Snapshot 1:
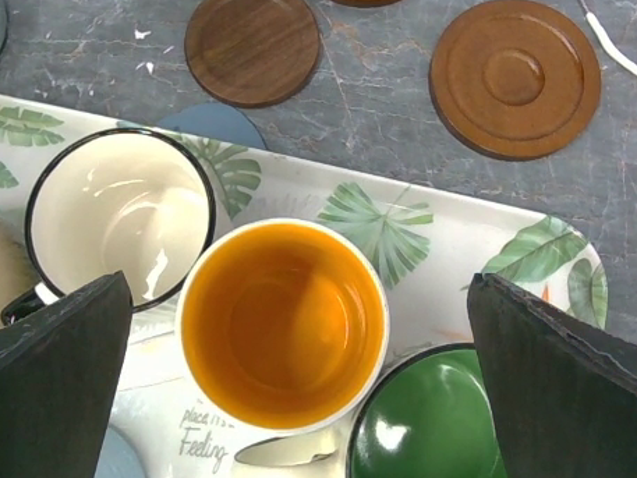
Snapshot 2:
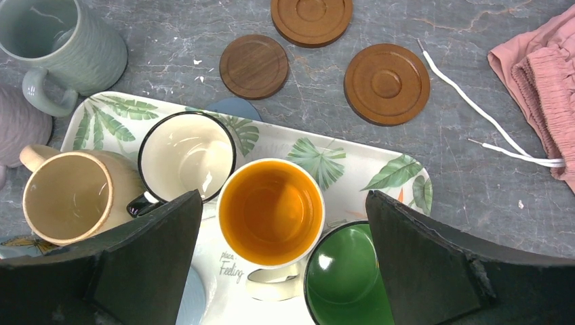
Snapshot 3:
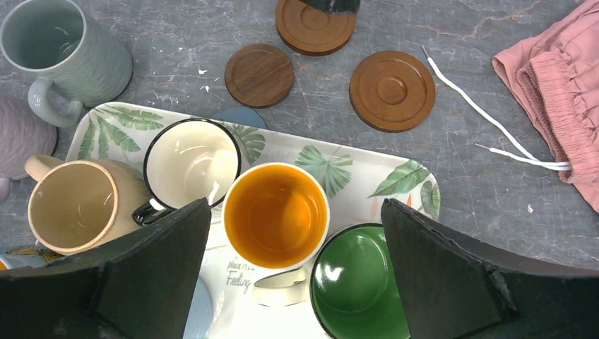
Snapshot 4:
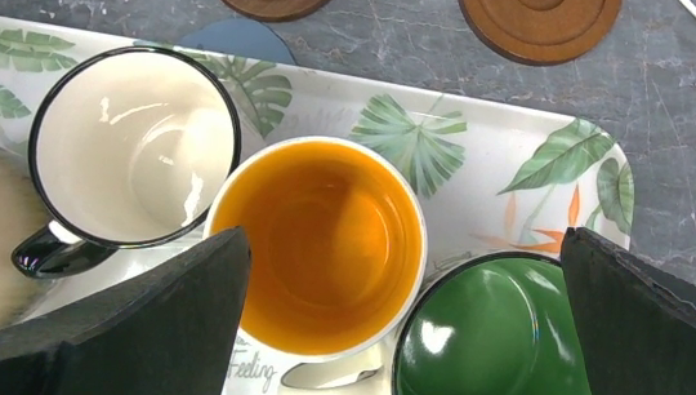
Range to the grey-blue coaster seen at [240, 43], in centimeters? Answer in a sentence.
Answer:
The camera is separated from the grey-blue coaster seen at [240, 43] by 35.6 cm.
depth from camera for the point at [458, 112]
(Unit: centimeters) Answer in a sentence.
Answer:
In camera coordinates, the point at [458, 112] has a depth of 34.1 cm.
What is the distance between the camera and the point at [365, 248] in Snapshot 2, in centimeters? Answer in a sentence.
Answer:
The point at [365, 248] in Snapshot 2 lies at roughly 33.7 cm from the camera.
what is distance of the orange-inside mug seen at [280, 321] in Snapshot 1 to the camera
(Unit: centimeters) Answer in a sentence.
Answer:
The orange-inside mug seen at [280, 321] in Snapshot 1 has a depth from the camera of 35.7 cm.
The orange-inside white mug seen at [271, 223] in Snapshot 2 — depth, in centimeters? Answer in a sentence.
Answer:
Along the camera's viewing axis, the orange-inside white mug seen at [271, 223] in Snapshot 2 is 34.2 cm out.
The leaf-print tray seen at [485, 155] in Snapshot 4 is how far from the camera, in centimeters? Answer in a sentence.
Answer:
The distance from the camera to the leaf-print tray seen at [485, 155] in Snapshot 4 is 34.4 cm.
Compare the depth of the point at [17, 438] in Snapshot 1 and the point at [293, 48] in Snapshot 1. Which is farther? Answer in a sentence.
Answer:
Given the point at [17, 438] in Snapshot 1 and the point at [293, 48] in Snapshot 1, the farther one from the lens is the point at [293, 48] in Snapshot 1.
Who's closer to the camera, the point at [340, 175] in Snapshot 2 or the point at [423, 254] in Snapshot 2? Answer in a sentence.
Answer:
Between the point at [340, 175] in Snapshot 2 and the point at [423, 254] in Snapshot 2, the one more in the foreground is the point at [423, 254] in Snapshot 2.
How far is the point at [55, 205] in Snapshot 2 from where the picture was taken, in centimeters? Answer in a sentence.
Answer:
From the look of it, the point at [55, 205] in Snapshot 2 is 28.8 cm from the camera.
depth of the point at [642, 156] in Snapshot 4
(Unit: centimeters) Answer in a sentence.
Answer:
The point at [642, 156] in Snapshot 4 sits 34.5 cm from the camera.
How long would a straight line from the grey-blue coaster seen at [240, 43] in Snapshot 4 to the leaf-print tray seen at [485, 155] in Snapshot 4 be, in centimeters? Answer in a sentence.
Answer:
A straight line from the grey-blue coaster seen at [240, 43] in Snapshot 4 to the leaf-print tray seen at [485, 155] in Snapshot 4 would be 16.9 cm long.
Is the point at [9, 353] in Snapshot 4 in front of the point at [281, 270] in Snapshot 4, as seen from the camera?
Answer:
yes
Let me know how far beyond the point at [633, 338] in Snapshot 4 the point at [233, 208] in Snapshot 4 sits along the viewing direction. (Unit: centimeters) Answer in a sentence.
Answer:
The range offset of the point at [233, 208] in Snapshot 4 beyond the point at [633, 338] in Snapshot 4 is 12.9 cm.
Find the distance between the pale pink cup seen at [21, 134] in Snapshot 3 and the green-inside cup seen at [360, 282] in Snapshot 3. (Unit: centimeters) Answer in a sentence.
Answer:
The straight-line distance between the pale pink cup seen at [21, 134] in Snapshot 3 and the green-inside cup seen at [360, 282] in Snapshot 3 is 41.1 cm.
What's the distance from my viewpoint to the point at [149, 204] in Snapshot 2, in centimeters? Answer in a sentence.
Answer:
In camera coordinates, the point at [149, 204] in Snapshot 2 has a depth of 26.8 cm.
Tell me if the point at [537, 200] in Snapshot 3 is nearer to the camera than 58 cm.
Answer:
yes
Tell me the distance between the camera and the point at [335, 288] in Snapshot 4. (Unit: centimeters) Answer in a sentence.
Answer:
The range from the camera to the point at [335, 288] in Snapshot 4 is 26.1 cm.
